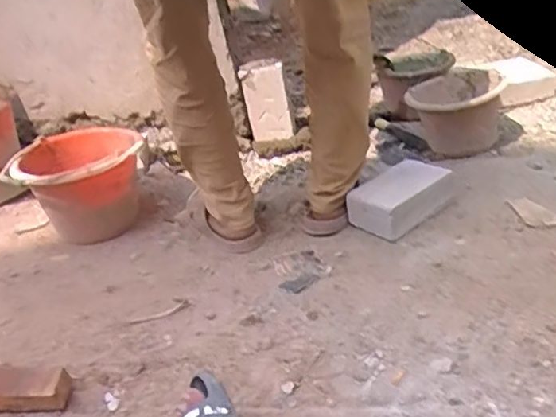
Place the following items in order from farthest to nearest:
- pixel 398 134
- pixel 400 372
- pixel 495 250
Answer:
1. pixel 398 134
2. pixel 495 250
3. pixel 400 372

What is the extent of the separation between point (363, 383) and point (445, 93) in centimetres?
102.0

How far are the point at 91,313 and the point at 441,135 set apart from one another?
956mm

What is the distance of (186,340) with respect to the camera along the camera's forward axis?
1023 mm

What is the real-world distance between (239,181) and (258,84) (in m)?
0.636

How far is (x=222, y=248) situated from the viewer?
1277 mm

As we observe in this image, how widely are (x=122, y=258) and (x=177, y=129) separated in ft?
1.099

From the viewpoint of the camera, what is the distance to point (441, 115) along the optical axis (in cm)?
151.4

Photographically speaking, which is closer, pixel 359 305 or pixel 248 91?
pixel 359 305

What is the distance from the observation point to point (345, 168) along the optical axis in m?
1.220

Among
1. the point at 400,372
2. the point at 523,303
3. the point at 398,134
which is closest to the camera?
the point at 400,372

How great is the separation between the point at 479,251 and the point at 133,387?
0.670 metres

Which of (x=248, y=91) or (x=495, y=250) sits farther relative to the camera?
(x=248, y=91)

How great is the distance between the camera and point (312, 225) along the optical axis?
128.3 cm

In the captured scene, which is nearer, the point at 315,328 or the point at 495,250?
the point at 315,328

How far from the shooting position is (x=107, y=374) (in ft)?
3.181

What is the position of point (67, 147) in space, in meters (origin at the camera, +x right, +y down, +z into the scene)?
(-0.508, -0.147, 1.453)

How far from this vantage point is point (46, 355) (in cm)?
103.4

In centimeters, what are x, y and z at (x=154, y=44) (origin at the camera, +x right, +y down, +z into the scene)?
(-20.8, -27.7, 101.1)

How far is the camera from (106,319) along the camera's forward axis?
43.61 inches

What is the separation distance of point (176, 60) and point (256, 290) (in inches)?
17.45

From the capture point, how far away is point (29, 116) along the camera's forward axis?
1.848 metres

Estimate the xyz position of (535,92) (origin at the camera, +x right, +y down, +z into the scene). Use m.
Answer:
(0.788, -0.354, 1.828)
